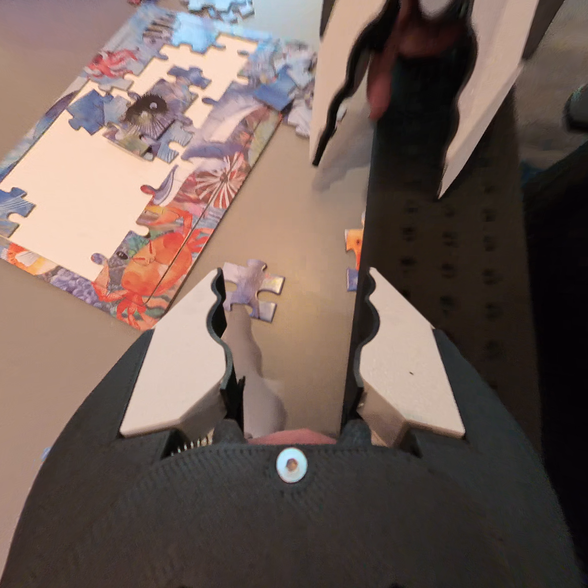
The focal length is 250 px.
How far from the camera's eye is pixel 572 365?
0.424 ft

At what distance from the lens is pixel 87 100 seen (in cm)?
23.7

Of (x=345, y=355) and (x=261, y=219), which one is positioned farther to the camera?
(x=261, y=219)

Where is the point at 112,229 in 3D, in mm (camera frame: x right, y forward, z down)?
(-144, 197, -51)

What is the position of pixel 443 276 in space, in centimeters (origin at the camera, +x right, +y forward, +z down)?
(9.0, 14.8, -1.1)

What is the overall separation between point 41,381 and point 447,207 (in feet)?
0.967

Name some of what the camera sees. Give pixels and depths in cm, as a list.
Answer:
- orange crab (156,264): 18.5 cm
- rectangular cardboard jigsaw puzzle tray (82,203): 20.6 cm
- plain tan tabletop (270,207): 19.3 cm
- red-and-white striped shell (222,184): 20.1 cm

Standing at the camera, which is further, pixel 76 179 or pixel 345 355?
pixel 76 179

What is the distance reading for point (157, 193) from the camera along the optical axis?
7.96 inches

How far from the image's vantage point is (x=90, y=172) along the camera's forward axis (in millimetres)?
213

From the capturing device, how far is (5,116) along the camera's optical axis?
23.8cm

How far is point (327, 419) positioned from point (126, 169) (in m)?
0.254

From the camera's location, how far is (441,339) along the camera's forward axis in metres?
0.084

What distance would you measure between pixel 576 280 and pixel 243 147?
24.2 cm

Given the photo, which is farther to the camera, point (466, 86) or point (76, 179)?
point (76, 179)

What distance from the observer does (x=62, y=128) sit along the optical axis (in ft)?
0.752

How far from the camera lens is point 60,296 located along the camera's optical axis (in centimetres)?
18.4

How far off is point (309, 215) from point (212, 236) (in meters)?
0.077
